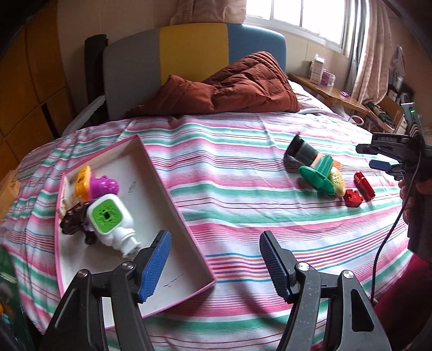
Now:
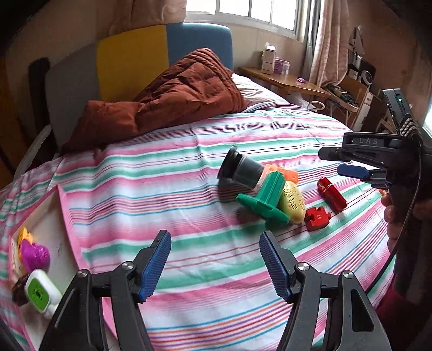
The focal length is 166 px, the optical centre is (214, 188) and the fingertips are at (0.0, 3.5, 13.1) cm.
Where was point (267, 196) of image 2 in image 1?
[321, 170]
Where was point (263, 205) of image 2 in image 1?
[319, 175]
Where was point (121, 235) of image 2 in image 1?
[209, 178]
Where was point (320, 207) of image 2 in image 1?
[355, 191]
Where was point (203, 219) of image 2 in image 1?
[273, 179]
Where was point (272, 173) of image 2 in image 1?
[325, 156]
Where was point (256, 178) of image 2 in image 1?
[312, 158]
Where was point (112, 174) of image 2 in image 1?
[194, 135]
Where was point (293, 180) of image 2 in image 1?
[337, 167]
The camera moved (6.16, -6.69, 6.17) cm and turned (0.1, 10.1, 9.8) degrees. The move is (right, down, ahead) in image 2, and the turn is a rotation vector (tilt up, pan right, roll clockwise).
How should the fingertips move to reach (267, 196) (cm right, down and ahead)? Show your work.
Match in image 1: (321, 170)
Lens distortion: too large to triangulate
Depth by eye ≈ 20.1 cm
Right of the camera ≈ 6.6 cm
Down from the camera ≈ 1.0 cm
Offset = (right, down, depth) - fingertips = (6.6, 1.0, 20.1) - (0.0, 3.5, 13.1) = (6.6, -2.5, 7.0) cm
Between the fingers? no
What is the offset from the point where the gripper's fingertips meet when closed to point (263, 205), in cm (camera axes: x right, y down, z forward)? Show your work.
Match in image 1: (319, 175)
Lens distortion: too large to triangulate
Depth by eye ≈ 19.6 cm
Right of the camera ≈ 6.0 cm
Down from the camera ≈ 2.1 cm
Offset = (right, down, depth) - fingertips = (6.0, 2.1, 19.6) - (0.0, 3.5, 13.1) = (6.0, -1.4, 6.5) cm
Between the fingers? no
